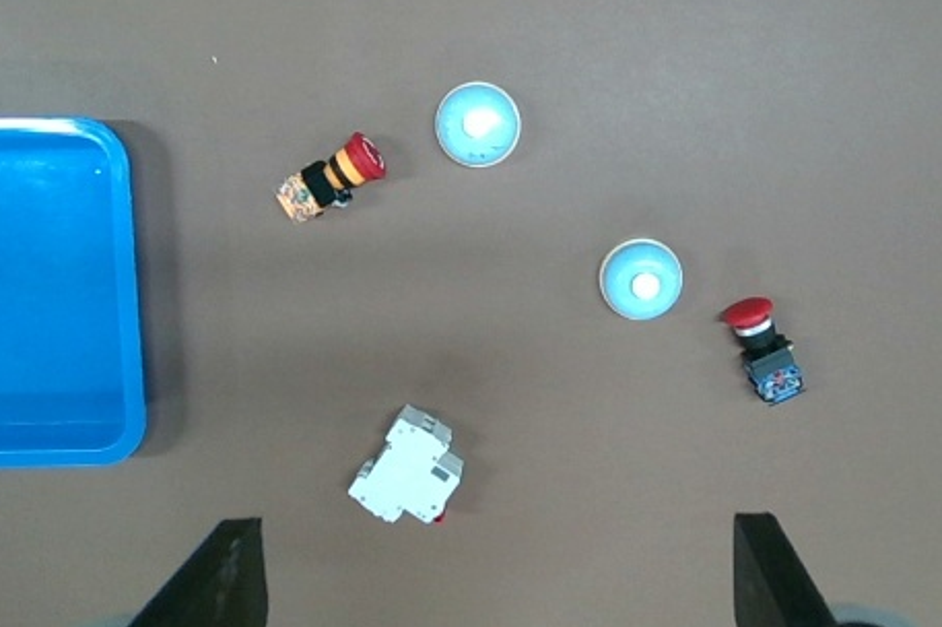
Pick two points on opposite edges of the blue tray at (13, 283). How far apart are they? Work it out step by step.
Real span ≈ 26.1 cm
Edges: (16, 120), (16, 465)
Span in pixels = 465 − 120 = 345 px
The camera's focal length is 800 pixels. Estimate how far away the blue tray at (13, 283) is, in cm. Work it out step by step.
Distance = focal length × real span / span in pixels = 800 × 26.1 / 345 = 60.5 cm
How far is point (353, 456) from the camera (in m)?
0.643
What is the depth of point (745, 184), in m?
0.622
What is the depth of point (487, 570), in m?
0.656
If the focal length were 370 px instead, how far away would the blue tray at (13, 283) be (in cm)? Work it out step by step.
Distance = focal length × real span / span in pixels = 370 × 26.1 / 345 = 28.0 cm
